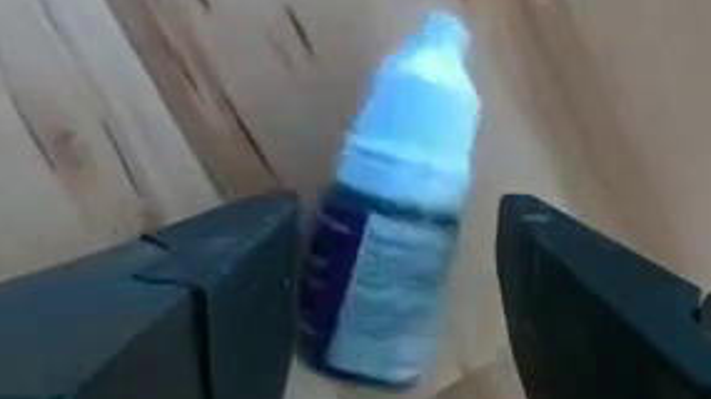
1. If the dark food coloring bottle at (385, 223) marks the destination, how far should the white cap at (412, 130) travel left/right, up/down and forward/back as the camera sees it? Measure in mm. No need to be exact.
left: 3; down: 11; back: 1
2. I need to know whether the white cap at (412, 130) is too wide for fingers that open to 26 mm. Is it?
No
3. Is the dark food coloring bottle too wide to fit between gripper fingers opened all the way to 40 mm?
No
